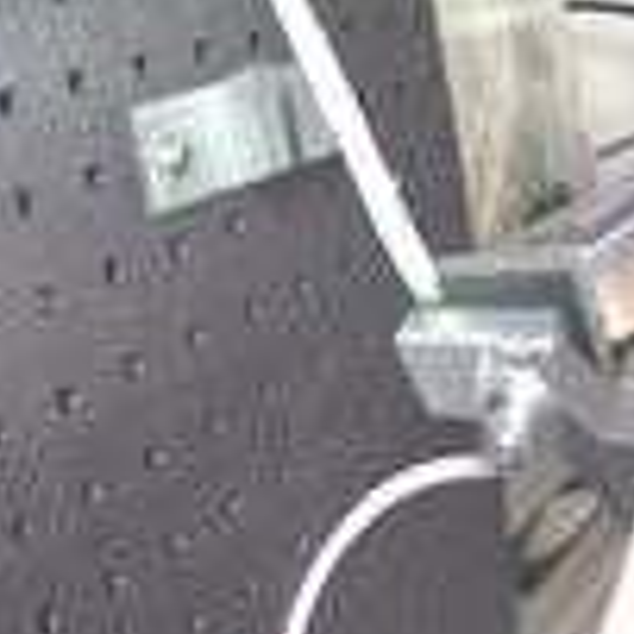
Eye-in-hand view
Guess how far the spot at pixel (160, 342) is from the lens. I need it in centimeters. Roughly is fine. 22 centimeters
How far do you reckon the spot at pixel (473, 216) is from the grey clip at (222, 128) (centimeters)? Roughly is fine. 33 centimeters
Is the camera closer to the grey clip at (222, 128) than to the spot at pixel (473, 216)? yes
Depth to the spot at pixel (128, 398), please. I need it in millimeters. 213 millimeters
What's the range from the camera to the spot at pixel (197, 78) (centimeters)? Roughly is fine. 23 centimeters
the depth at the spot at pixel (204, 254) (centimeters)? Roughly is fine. 23 centimeters
